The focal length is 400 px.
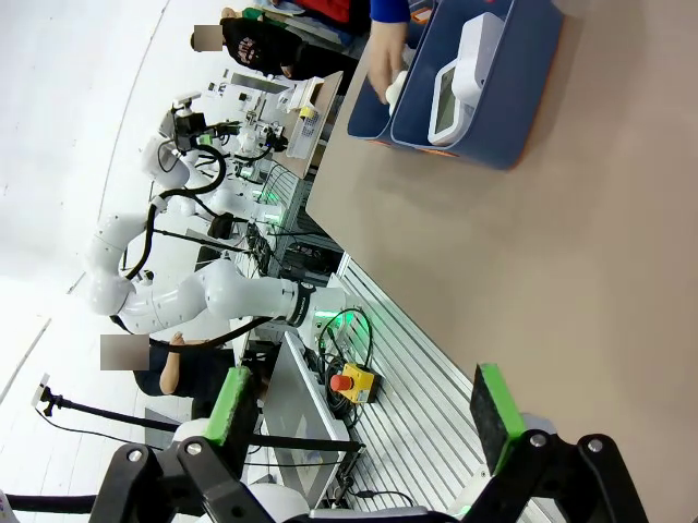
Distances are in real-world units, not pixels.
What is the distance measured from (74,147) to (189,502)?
14.865ft

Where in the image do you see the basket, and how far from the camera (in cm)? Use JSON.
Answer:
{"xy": [491, 98], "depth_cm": 39.9}

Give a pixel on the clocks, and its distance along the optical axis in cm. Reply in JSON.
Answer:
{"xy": [464, 71], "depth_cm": 44.5}

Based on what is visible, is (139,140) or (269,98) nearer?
(269,98)

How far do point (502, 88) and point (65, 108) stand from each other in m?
4.435

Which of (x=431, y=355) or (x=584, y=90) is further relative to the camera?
(x=431, y=355)

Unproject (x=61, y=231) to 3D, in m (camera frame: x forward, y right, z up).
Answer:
(3.569, -3.217, 0.415)

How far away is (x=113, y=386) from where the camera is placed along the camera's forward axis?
2.692m

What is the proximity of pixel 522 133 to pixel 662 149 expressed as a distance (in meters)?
0.190

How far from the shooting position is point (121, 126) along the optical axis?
3.430 meters

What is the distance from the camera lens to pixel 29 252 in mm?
3478

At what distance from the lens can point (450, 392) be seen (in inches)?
25.76

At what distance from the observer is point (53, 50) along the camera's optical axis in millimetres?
2848

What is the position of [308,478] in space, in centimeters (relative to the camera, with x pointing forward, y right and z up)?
(92.3, -10.8, -54.7)

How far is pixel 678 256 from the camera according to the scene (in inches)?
9.64

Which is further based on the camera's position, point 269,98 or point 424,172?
point 269,98

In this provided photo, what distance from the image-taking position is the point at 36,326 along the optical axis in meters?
2.828

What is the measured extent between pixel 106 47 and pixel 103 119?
0.786 m

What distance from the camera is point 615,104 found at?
0.322 meters
